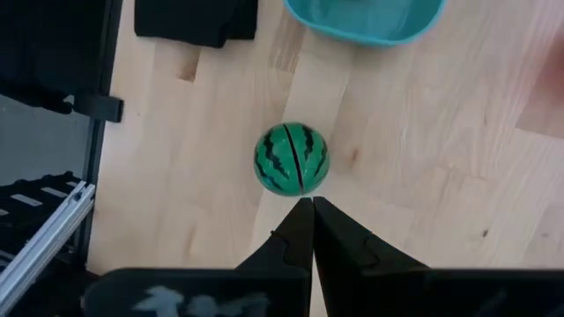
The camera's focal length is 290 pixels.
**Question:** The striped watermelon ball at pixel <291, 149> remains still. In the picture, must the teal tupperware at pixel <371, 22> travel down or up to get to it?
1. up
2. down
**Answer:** 2

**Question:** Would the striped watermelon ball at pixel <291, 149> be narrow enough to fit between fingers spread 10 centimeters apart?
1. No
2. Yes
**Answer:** 2

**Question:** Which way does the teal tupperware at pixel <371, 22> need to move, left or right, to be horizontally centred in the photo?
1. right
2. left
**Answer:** 2

